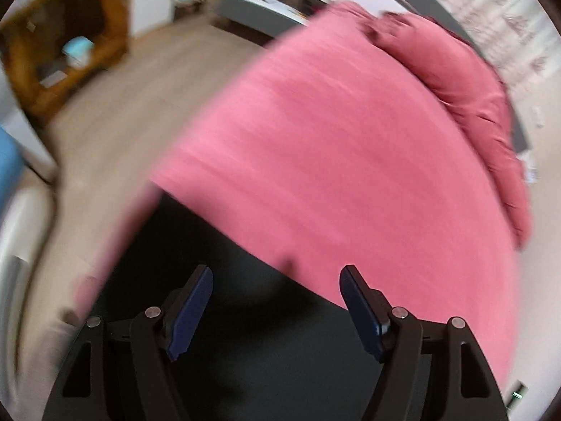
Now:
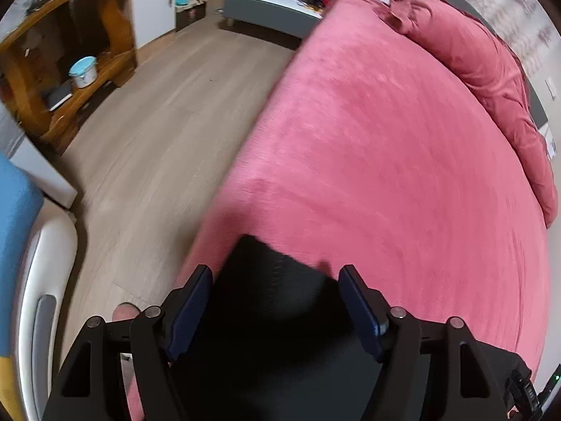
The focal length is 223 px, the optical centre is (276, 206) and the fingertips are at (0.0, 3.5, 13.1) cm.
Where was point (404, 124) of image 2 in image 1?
[343, 124]
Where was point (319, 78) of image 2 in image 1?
[264, 78]
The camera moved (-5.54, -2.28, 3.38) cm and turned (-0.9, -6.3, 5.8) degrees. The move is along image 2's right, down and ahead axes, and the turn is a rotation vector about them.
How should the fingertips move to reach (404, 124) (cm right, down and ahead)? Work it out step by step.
Match in image 1: (343, 124)
Lens distortion: too large to triangulate
Estimated depth ≈ 23.7 cm
Right of the camera ≈ 16.3 cm
Down from the camera ≈ -10.5 cm
From the fingertips = (right, down, depth) − fingertips = (16.3, -10.5, 23.7) − (0.0, 3.5, 13.1) = (16.3, -14.0, 10.6) cm
Between the fingers? no
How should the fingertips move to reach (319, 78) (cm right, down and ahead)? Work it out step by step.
Match in image 1: (264, 78)
Lens distortion: too large to triangulate
Estimated depth ≈ 23.8 cm
Right of the camera ≈ 5.2 cm
Down from the camera ≈ -15.7 cm
From the fingertips = (right, down, depth) − fingertips = (5.2, -15.7, 23.8) − (0.0, 3.5, 13.1) = (5.2, -19.2, 10.7) cm
Between the fingers? no
